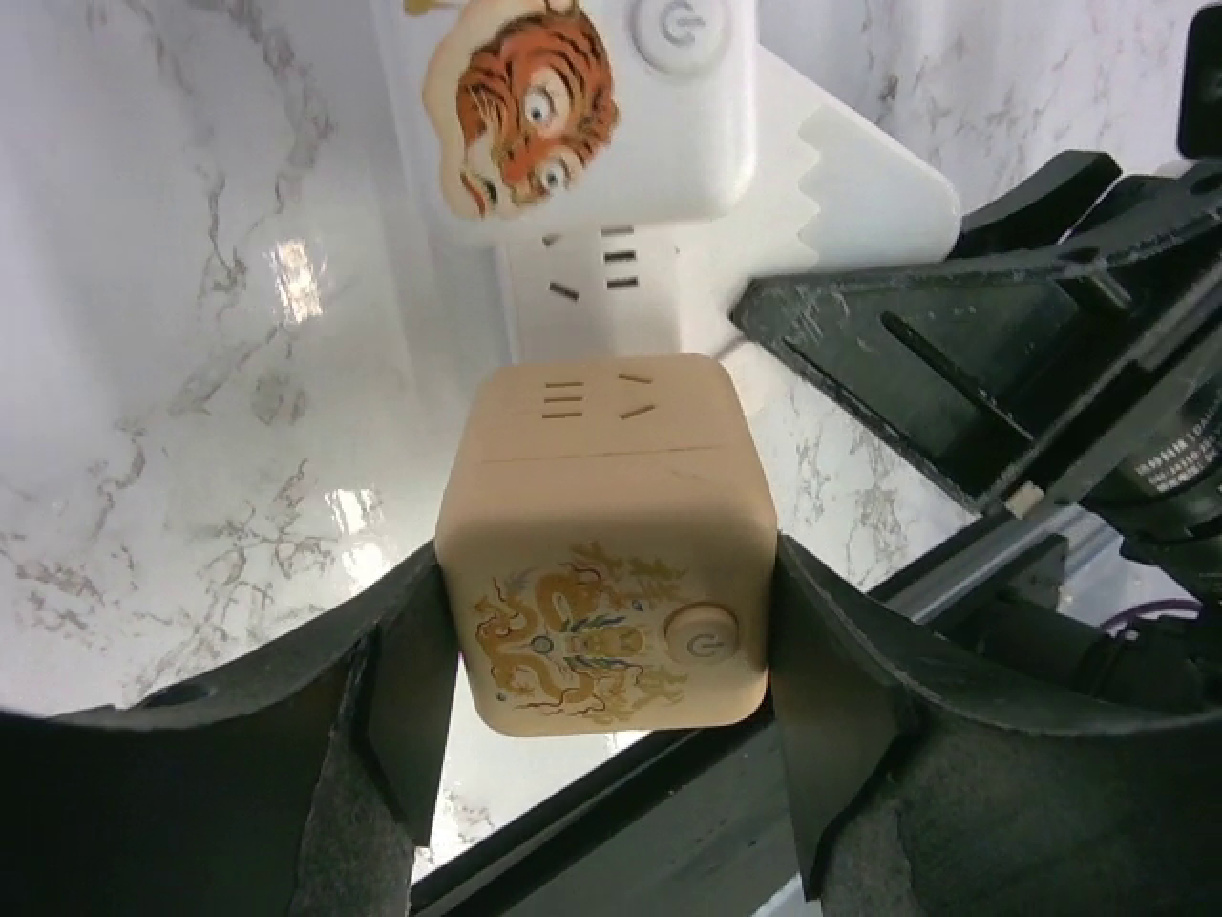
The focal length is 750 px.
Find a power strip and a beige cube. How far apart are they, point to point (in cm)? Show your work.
Power strip: pixel (842, 199), depth ≈ 17.8 cm
Beige cube: pixel (608, 520), depth ≈ 11.8 cm
Gap in the image plane ≈ 9.0 cm
Depth gap = 17.8 − 11.8 = 6.0 cm
Straight-line distance = √(gap in the image plane² + depth gap²) = √(9.0² + 6.0²) = 10.8 cm
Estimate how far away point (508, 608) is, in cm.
12.6
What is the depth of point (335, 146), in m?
0.171
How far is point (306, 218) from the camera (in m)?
0.171
